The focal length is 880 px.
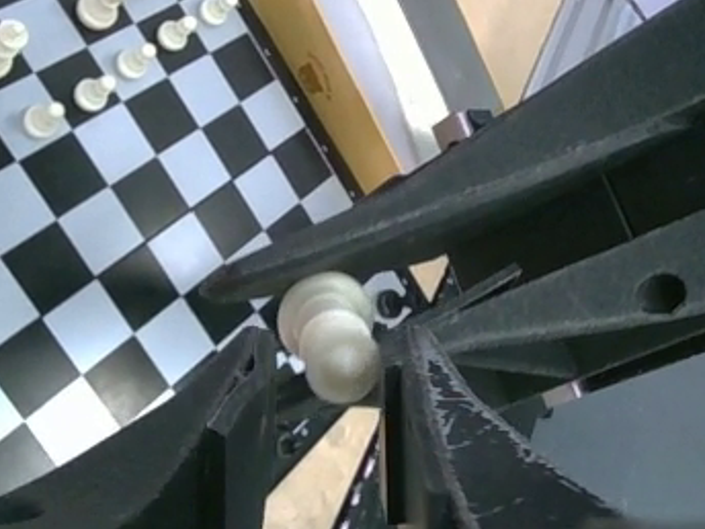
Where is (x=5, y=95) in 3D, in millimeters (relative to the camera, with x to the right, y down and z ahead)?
(-158, -78, 403)

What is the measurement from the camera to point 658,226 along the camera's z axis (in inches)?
6.79

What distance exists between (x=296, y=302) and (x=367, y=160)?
36.3 cm

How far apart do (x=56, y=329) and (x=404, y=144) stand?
10.52 inches

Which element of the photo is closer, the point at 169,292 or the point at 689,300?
the point at 689,300

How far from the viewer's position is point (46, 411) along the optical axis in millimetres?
396

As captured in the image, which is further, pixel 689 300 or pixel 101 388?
pixel 101 388

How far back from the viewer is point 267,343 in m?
0.133

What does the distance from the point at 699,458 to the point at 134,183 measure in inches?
21.04

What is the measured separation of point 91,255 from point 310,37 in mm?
180

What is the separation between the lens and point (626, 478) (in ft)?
2.179

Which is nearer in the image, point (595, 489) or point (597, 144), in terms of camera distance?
point (597, 144)

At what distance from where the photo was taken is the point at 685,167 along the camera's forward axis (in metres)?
0.170

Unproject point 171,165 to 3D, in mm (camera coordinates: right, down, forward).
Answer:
(-92, -51, 453)

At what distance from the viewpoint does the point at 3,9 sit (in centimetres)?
40.8

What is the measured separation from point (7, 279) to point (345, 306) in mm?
275

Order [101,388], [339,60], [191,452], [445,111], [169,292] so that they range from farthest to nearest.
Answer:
[445,111] → [339,60] → [169,292] → [101,388] → [191,452]

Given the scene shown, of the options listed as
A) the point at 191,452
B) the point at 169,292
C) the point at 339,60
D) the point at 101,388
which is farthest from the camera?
the point at 339,60

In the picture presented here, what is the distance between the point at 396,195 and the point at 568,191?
1.41 inches

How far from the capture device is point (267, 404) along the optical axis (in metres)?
0.111

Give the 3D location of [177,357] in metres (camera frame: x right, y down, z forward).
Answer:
(-0.085, 0.045, 0.439)

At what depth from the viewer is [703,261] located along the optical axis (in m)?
0.162

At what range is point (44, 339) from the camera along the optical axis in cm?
40.0
